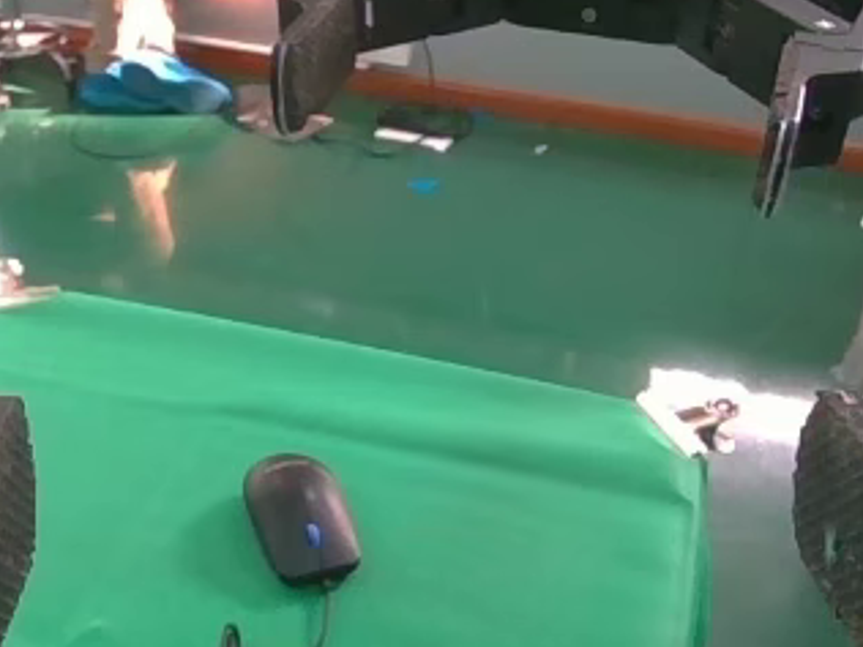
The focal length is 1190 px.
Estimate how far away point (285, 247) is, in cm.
249.7
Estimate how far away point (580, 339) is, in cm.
221.4
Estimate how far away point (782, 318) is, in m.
2.296
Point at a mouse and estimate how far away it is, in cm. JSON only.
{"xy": [301, 520], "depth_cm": 67.7}
